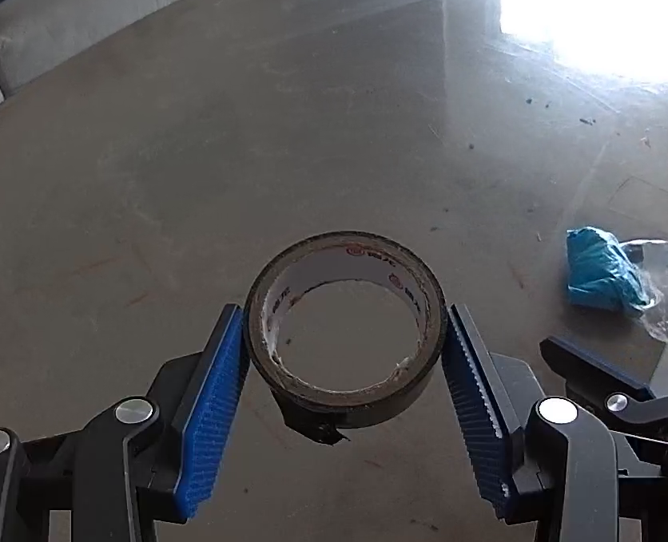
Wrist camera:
Prompt: Need the farther of point <163, 138> and point <324, 516> from the camera. Reply in plain English.
Response: Of point <163, 138> and point <324, 516>, the more distant from the viewpoint is point <163, 138>.

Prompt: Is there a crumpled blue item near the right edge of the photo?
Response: Yes, there is.

Prompt: Point <616, 112> from the dark tape roll located at <346, 328>, distance? Reply in plain English.
Response: The Euclidean distance from point <616, 112> to the dark tape roll located at <346, 328> measures 24.6 cm.

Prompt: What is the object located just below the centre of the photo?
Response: A roll of tape

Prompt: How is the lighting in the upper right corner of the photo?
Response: The upper right corner is overexposed by a very bright glare.

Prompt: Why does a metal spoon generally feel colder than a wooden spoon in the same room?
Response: Metal conducts heat away from the hand more quickly than wood does.

Prompt: Check if point <284, 101> is closer to camera than the dark tape roll located at <346, 328>.
Response: no

